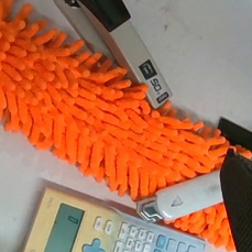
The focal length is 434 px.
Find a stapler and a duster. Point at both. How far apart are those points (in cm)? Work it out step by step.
Stapler: at (112, 28), depth ≈ 36.5 cm
Duster: at (25, 72), depth ≈ 35.3 cm
Difference across the image ≈ 8.1 cm
Depth difference = 36.5 − 35.3 = 1.2 cm
Total distance = √(difference across the image² + depth difference²) = √(8.1² + 1.2²) = 8.2 cm
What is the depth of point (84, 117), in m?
0.361
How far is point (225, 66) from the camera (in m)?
0.450
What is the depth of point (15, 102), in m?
0.352
